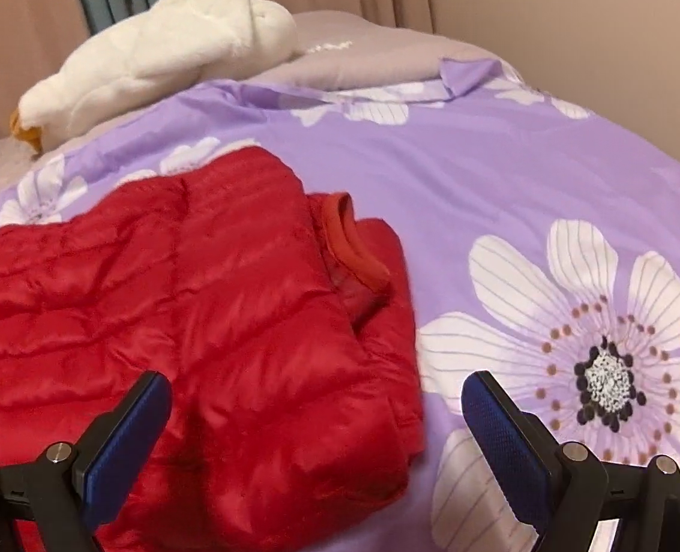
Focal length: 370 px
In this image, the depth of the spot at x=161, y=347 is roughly 0.13 m.
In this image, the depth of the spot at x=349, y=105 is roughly 0.44 m.
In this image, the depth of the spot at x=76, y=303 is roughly 0.15 m.
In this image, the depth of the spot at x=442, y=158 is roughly 0.31 m.
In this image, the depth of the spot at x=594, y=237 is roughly 0.21 m.
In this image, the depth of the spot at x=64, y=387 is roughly 0.11 m.
